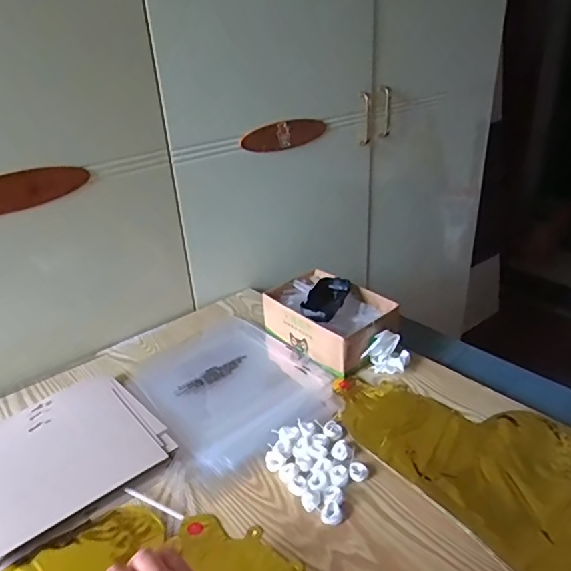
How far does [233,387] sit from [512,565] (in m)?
0.389

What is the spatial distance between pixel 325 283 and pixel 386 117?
49.5 cm

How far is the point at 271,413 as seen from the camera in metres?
0.643

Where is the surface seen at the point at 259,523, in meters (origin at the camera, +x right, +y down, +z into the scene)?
(-0.026, 0.245, 0.495)

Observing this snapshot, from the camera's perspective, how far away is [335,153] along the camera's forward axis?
107.5 cm

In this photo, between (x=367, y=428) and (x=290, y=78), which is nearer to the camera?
(x=367, y=428)

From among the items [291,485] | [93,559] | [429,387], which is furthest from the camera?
[429,387]

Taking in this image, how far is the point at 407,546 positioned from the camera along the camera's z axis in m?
0.468

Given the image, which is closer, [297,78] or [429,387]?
[429,387]

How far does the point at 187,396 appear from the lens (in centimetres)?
66.9

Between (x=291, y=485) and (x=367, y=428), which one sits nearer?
(x=291, y=485)

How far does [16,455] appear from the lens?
0.562 metres

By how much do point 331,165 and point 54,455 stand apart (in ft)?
2.673

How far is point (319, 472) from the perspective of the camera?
0.538 metres

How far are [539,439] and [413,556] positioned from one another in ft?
0.763

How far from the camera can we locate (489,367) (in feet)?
2.507

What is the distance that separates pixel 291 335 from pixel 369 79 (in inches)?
22.28

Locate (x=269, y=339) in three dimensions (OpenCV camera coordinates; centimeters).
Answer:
(-2.6, 8.8, 78.8)

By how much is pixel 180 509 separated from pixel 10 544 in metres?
0.167

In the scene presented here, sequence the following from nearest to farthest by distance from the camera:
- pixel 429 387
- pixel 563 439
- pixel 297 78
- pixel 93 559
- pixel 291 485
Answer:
pixel 93 559, pixel 291 485, pixel 563 439, pixel 429 387, pixel 297 78

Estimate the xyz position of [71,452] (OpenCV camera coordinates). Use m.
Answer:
(-0.256, 0.199, 0.572)

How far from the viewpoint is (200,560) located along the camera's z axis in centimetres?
45.1

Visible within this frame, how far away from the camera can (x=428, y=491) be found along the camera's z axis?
0.521 m
